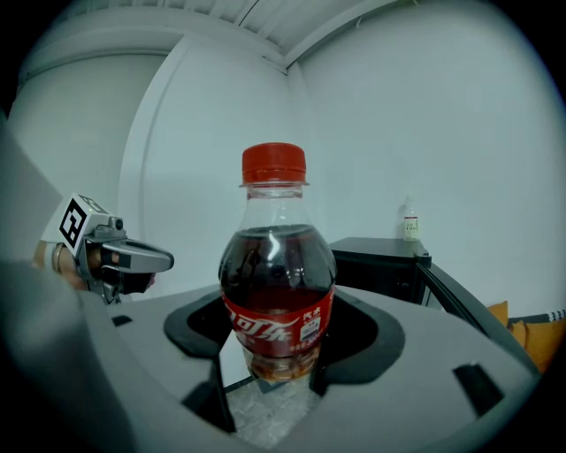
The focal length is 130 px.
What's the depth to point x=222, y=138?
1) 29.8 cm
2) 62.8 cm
2)
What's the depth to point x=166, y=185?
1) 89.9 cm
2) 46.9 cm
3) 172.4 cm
2)
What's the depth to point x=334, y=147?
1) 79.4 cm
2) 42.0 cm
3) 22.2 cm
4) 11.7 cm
1)
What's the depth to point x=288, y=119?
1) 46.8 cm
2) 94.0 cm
2)
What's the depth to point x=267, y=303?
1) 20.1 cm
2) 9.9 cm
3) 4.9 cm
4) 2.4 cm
3)
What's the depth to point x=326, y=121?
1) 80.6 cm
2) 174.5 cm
1)
